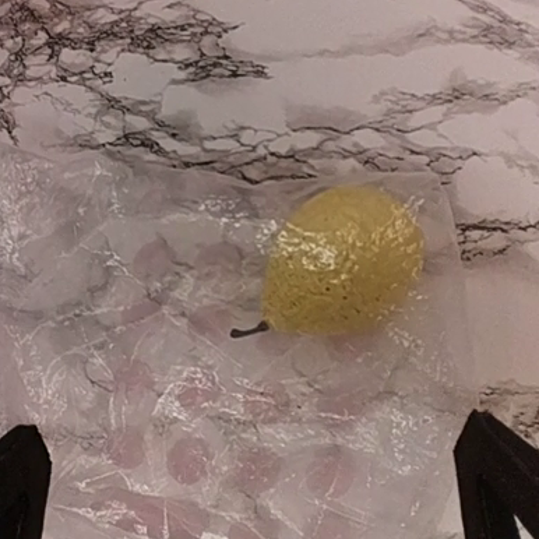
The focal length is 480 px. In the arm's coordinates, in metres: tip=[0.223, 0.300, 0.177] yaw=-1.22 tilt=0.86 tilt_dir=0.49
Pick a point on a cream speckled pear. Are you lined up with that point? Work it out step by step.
Cream speckled pear: at (348, 250)
Spot straight below the gripper: (299, 417)
Error right in the picture ≈ 0.028 m
Error up in the picture ≈ 0.073 m
Picture right, in the arm's axes = (cos(yaw), sin(yaw)) = (cos(-1.22), sin(-1.22)) = (0.344, -0.939)
Picture up, in the arm's axes = (-sin(yaw), cos(yaw)) = (0.939, 0.344)
Move = error right × picture right + error up × picture up = 0.028 × (0.344, -0.939) + 0.073 × (0.939, 0.344) = (0.078, -0.001) m
Target = tip + move = (0.223, 0.300) + (0.078, -0.001) = (0.301, 0.299) m
Distance to move = √(0.078² + (-0.001)²) = 0.078 m
Lined up (within 0.02 m)? 0.078 ≥ 0.02, so no
